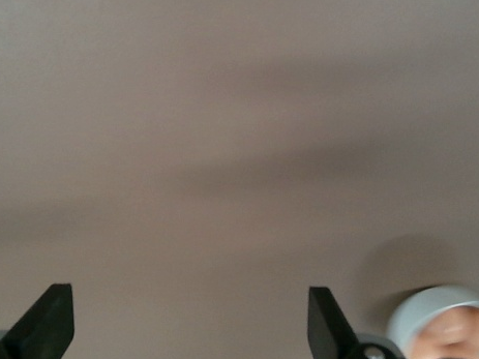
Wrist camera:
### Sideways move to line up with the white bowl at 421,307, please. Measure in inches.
Close to 8.8 in to the right.

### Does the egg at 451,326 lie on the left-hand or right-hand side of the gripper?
Right, that's it.

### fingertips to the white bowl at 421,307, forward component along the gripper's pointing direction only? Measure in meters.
Around 0.236 m forward.

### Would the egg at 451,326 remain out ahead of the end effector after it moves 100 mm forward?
Yes

